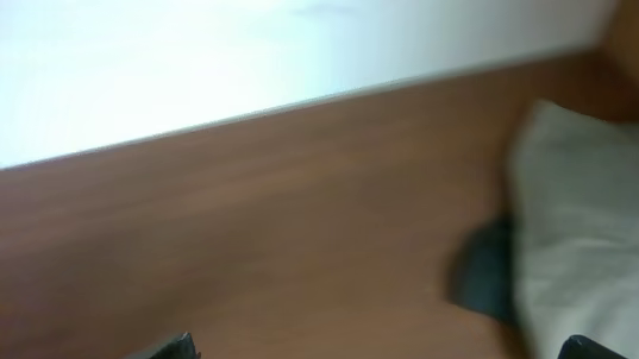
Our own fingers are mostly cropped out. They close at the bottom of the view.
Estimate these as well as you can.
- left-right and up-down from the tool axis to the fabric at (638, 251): 270 millimetres right and 132 millimetres down.
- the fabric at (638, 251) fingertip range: 409 millimetres.
